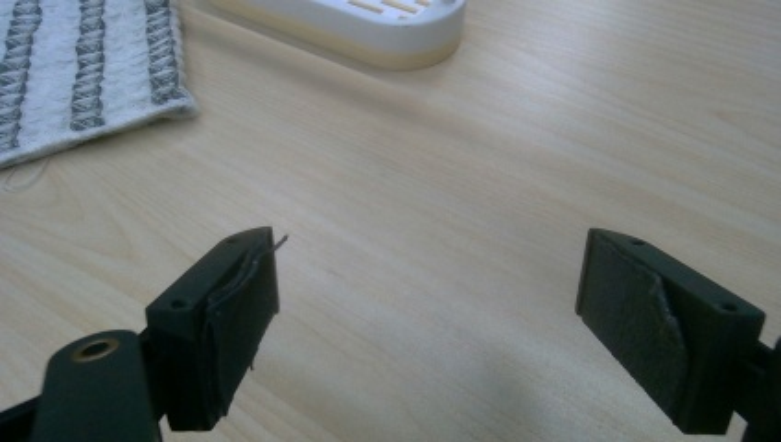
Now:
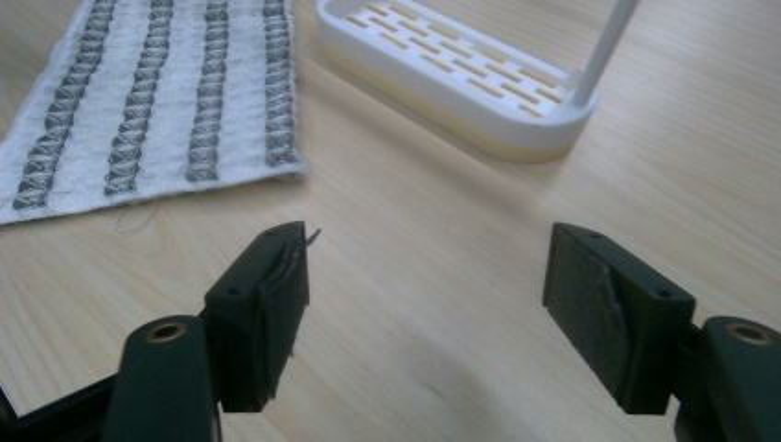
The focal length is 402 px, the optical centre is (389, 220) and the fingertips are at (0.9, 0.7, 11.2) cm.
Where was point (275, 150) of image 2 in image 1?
[160, 89]
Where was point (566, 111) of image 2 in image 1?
[435, 9]
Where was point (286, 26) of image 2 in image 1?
out of view
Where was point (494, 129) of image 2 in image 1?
[370, 39]
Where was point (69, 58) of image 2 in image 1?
out of view
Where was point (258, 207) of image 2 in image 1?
[153, 147]
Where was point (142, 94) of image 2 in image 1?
[17, 60]
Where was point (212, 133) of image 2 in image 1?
[95, 84]
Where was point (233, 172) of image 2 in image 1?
[119, 115]
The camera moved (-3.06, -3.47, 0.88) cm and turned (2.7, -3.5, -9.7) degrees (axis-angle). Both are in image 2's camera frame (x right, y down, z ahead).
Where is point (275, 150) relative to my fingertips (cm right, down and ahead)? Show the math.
Match in image 1: (160, 89)
Lens distortion: small
Corrected for the turn = (160, 89) rotated by (-2.7, 3.5, 9.7) degrees = (217, 80)
Disparity in y = 80 - 150 = -70 px
Pixels from centre = 80 - 220 = -140 px
Depth = (focal length * move down - pixels from centre * move ahead) / disparity = (402 * (-3.47) - (-140) * 0.88) / (-70) = (-1394.94 - (-123.2)) / (-70) = -1271.74 / (-70) = 18.2 cm
Right of the camera = (x - centre x) * depth / focal length = (275 - 389) * 18.2 / 402 = -5.2 cm
Down from the camera = (y - centre y) * depth / focal length = (150 - 220) * 18.2 / 402 = -3.2 cm
Offset = (right, down, depth) - fingertips = (-5.2, -3.2, 18.2) - (0.9, 0.7, 11.2) = (-6.1, -3.9, 7.0) cm
Would closing now pinch that exact spot? no
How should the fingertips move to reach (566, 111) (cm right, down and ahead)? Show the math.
Match in image 1: (435, 9)
Lens distortion: small
Corrected for the turn = (435, 9) rotated by (-2.7, 3.5, 9.7) degrees = (492, 43)
Disparity in x = 492 - 566 = -74 px
Pixels from centre = 492 - 389 = 103 px
Depth = (focal length * move right - pixels from centre * move ahead) / disparity = (402 * (-3.06) - 103 * 0.88) / (-74) = (-1230.12 - 90.64) / (-74) = -1320.76 / (-74) = 17.8 cm
Right of the camera = (x - centre x) * depth / focal length = (566 - 389) * 17.8 / 402 = 7.8 cm
Down from the camera = (y - centre y) * depth / focal length = (111 - 220) * 17.8 / 402 = -4.8 cm
Offset = (right, down, depth) - fingertips = (7.8, -4.8, 17.8) - (0.9, 0.7, 11.2) = (6.9, -5.5, 6.6) cm
Would closing now pinch that exact spot? no
